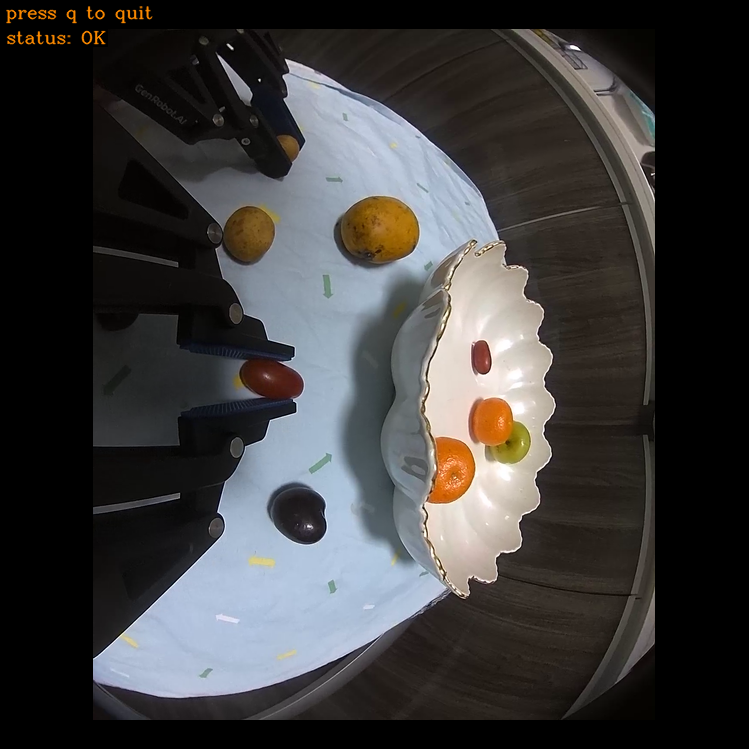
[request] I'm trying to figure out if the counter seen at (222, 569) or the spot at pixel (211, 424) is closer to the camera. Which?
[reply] the spot at pixel (211, 424)
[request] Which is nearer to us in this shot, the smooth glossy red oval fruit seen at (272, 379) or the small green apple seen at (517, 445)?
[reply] the smooth glossy red oval fruit
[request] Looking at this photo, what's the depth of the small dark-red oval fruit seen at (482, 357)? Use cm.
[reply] approximately 23.1 cm
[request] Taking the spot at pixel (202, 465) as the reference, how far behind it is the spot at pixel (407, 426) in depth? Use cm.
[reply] approximately 5.0 cm
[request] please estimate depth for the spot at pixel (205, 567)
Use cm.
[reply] approximately 9.0 cm
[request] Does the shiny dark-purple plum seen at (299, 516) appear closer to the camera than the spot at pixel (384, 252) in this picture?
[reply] yes
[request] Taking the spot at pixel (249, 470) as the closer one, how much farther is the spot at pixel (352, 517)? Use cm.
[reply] approximately 3.7 cm
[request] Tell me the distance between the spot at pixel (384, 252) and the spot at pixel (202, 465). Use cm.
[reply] approximately 14.6 cm
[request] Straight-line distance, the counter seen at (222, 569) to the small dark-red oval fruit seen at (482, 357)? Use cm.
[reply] approximately 25.8 cm
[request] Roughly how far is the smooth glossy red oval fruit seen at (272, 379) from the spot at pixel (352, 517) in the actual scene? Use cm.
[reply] approximately 10.2 cm
